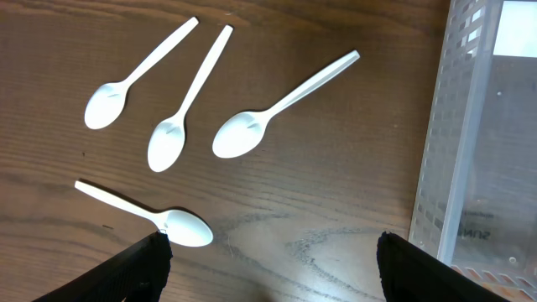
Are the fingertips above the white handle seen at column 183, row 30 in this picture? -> no
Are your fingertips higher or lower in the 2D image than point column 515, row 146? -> lower
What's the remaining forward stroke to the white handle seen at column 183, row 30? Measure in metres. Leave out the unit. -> 0.230
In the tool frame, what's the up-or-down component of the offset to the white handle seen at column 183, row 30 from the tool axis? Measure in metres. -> up: 0.061
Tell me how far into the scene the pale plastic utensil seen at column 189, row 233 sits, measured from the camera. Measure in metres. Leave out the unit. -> 0.291
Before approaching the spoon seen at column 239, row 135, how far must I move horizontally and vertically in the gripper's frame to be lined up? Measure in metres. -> left: 0.031, down: 0.034
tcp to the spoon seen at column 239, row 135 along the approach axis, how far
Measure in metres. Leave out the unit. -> 0.182
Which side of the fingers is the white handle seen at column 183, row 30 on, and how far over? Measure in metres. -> left: 0.089
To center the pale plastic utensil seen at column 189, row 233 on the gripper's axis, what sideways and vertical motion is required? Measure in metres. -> left: 0.087, down: 0.135
